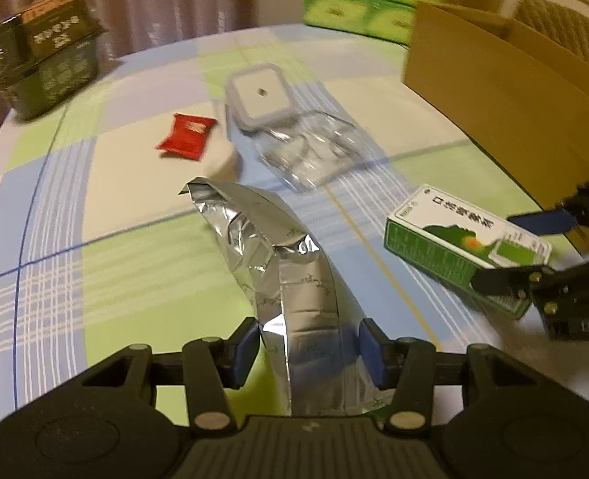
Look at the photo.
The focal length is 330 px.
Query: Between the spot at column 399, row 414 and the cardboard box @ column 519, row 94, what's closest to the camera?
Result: The closer one is the spot at column 399, row 414.
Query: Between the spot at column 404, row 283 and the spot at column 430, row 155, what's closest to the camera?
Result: The closer one is the spot at column 404, row 283.
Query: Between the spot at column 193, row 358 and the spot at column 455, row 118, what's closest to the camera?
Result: The closer one is the spot at column 193, row 358.
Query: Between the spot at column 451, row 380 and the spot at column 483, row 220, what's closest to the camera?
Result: The closer one is the spot at column 451, row 380.
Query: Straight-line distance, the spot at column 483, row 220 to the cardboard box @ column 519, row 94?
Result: 6.5 inches or so.
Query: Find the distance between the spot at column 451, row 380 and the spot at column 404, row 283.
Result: Looks like 5.5 inches.
